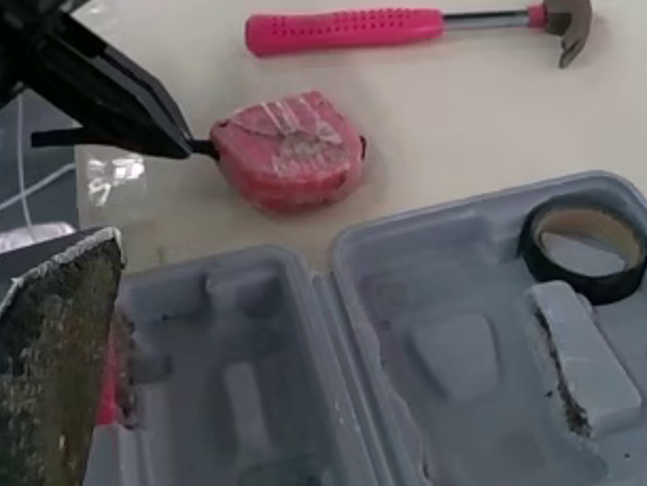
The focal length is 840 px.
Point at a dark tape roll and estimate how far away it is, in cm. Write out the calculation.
Position in the image: (567, 215)
Endpoints: (524, 223), (643, 273)
Size in pixels = sqrt((643 - 524)**2 + (273 - 223)**2) = 129 px
Actual size ~ 4.4 cm
Distance = focal length * actual size / size in pixels = 840 * 4.4 / 129 = 28.7 cm
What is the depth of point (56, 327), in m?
0.078
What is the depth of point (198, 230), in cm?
32.6
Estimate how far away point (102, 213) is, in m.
0.333
